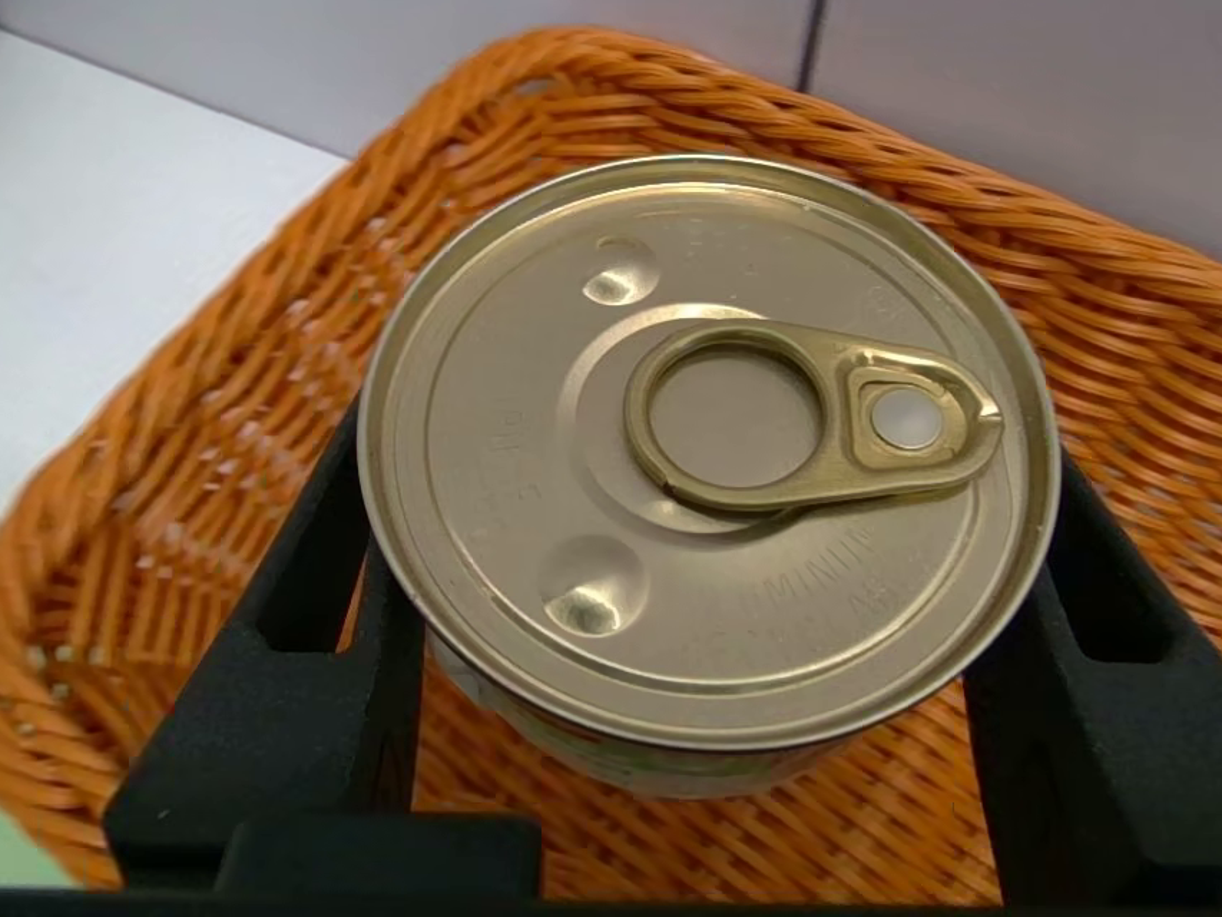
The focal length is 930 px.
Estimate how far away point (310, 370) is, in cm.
20.2
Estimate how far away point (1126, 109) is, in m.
0.184
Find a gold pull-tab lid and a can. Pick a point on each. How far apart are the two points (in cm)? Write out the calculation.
Gold pull-tab lid: at (908, 434), depth ≈ 8.8 cm
Can: at (711, 434), depth ≈ 9.0 cm
Difference in the image plane ≈ 1.8 cm
Depth difference = 9.0 - 8.8 = 0.2 cm
Total distance = √(difference in the image plane² + depth difference²) = √(1.8² + 0.2²) = 1.8 cm
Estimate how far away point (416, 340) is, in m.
0.097
